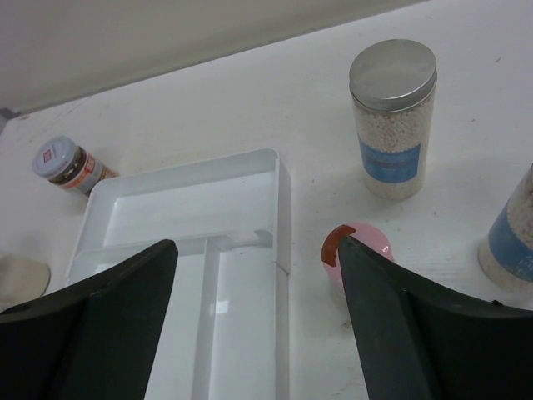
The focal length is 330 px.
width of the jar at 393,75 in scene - 5.5 centimeters
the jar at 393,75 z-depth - 22.2 centimeters
